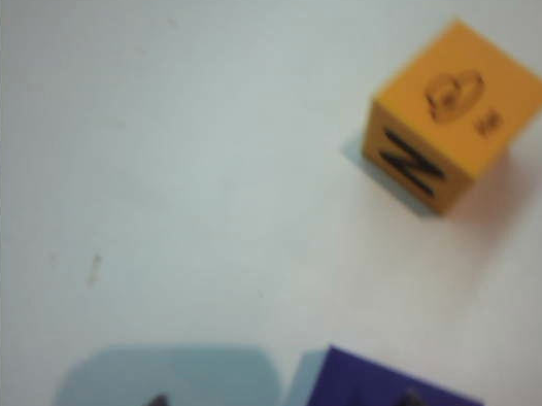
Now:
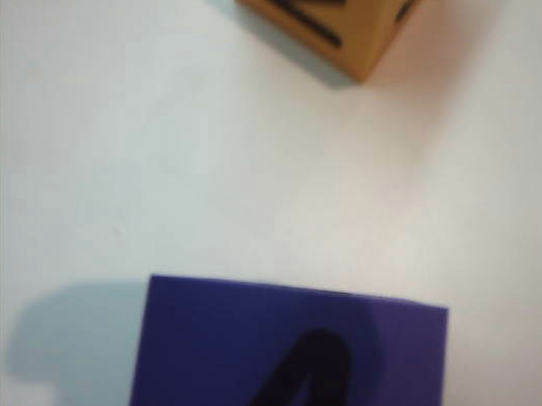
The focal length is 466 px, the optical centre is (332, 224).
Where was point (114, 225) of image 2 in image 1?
[264, 297]
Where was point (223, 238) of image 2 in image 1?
[335, 315]
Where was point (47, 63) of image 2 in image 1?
[233, 183]
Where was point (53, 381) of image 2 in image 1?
[209, 403]
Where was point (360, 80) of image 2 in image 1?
[441, 215]
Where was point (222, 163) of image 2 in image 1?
[340, 262]
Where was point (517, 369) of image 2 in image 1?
out of view
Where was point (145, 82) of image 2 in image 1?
[295, 202]
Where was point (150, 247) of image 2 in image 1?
[286, 316]
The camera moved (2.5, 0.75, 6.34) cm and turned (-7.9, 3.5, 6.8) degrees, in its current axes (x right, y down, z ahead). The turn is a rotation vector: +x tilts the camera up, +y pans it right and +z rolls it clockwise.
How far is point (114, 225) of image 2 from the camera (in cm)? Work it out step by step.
In image 1: (264, 297)
Lens distortion: small
Corrected for the turn = (264, 297) rotated by (7.9, -3.5, -6.8) degrees = (241, 242)
Shift in x = 241 − 114 = 127 px
Pixels from centre = 241 − 332 = -91 px
Depth = (focal length × move right − pixels from centre × move ahead) / shift = (466 × 2.5 − (-91) × 6.34) / 127 = (1165 − (-576.94)) / 127 = 1741.94 / 127 = 13.7 cm
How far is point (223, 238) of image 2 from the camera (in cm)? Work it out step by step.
In image 1: (335, 315)
Lens distortion: small
Corrected for the turn = (335, 315) rotated by (7.9, -3.5, -6.8) degrees = (314, 251)
Shift in x = 314 − 223 = 91 px
Pixels from centre = 314 − 332 = -18 px
Depth = (focal length × move right − pixels from centre × move ahead) / shift = (466 × 2.5 − (-18) × 6.34) / 91 = (1165 − (-114.12)) / 91 = 1279.12 / 91 = 14.1 cm
